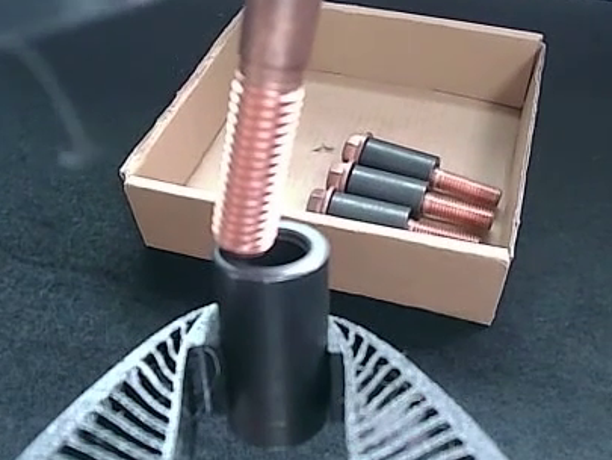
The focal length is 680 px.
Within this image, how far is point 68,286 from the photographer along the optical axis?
279mm

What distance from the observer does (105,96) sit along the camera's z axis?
1.200 ft

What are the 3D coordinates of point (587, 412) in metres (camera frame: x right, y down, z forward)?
(0.095, 0.062, 0.237)

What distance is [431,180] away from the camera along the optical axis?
295 mm

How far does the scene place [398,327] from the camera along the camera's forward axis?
0.859ft

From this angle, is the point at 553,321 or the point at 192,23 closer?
the point at 553,321

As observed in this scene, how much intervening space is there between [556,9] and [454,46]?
12.0cm

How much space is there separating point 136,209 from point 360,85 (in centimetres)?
14.3

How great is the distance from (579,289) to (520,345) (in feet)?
0.12

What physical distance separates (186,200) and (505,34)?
0.17 meters

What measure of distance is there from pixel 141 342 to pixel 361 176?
111 mm

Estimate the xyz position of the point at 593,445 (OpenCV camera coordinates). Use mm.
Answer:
(94, 70, 229)

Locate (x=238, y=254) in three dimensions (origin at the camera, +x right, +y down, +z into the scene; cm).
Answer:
(-1.1, 0.4, 10.9)

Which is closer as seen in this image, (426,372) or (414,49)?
(426,372)

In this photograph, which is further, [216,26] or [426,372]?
[216,26]

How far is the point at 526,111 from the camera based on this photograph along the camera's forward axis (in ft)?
1.02

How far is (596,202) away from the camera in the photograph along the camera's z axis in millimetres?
304

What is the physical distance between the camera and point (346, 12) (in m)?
0.33

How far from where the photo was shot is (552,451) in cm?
22.8

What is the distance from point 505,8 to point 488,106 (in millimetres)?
104

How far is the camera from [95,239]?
29.6 centimetres
